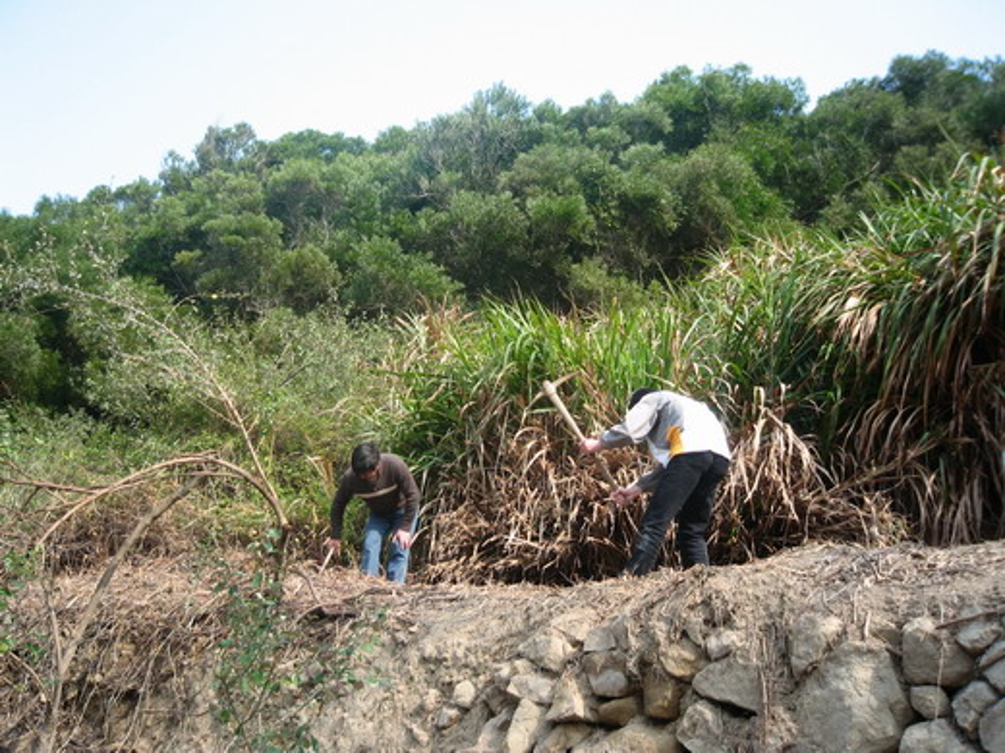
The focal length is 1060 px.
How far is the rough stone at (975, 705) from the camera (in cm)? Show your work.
Edges: (986, 682), (958, 726)
Physical span ≈ 18.5 cm
Apparent span = √((986 - 958)² + (726 - 682)²) = 52 px
Distance from the camera = focal length · physical span / apparent span = 1060 · 18.5 / 52 = 377.1 cm
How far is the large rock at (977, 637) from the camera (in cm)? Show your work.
Edges: (962, 648), (996, 619)
Physical span ≈ 16.1 cm
Apparent span = √((996 - 962)² + (648 - 619)²) = 45 px
Distance from the camera = focal length · physical span / apparent span = 1060 · 16.1 / 45 = 379.2 cm
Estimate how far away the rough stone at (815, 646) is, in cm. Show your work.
Edges: (838, 617), (792, 673)
Physical span ≈ 28.5 cm
Apparent span = √((838 - 792)² + (673 - 617)²) = 72 px
Distance from the camera = focal length · physical span / apparent span = 1060 · 28.5 / 72 = 419.6 cm
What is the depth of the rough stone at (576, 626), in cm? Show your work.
Edges: (593, 610), (570, 642)
Physical span ≈ 18.9 cm
Apparent span = √((593 - 570)² + (642 - 610)²) = 39 px
Distance from the camera = focal length · physical span / apparent span = 1060 · 18.9 / 39 = 513.7 cm
